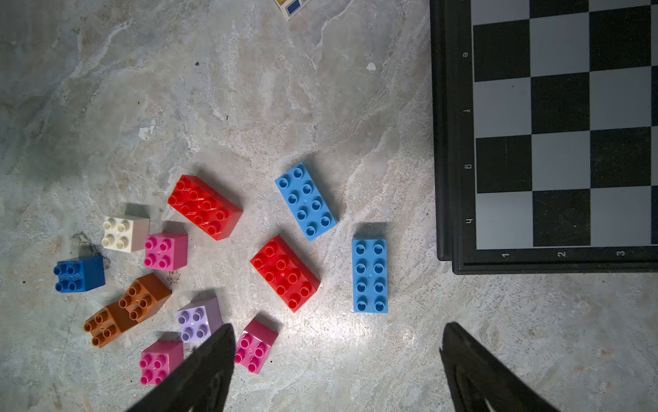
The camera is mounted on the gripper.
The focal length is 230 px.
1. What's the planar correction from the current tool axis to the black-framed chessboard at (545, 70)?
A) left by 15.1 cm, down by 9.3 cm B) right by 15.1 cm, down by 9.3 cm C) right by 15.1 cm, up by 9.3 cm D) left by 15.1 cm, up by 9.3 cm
C)
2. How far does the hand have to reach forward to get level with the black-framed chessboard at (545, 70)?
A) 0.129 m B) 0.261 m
A)
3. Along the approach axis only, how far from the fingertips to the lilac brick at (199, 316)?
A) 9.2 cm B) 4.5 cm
A)
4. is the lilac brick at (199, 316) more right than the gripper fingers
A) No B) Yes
A)
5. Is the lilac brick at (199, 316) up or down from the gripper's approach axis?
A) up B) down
B)
